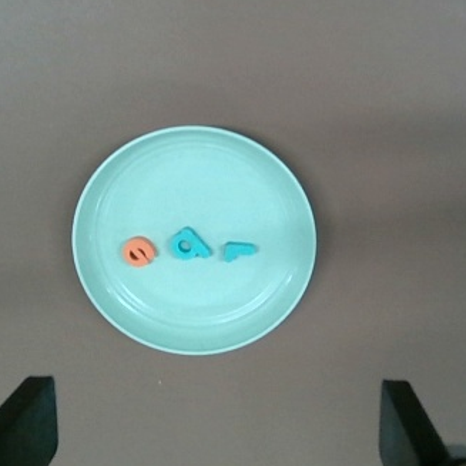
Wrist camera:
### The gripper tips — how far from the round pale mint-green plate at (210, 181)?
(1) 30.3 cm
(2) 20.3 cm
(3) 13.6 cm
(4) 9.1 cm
1

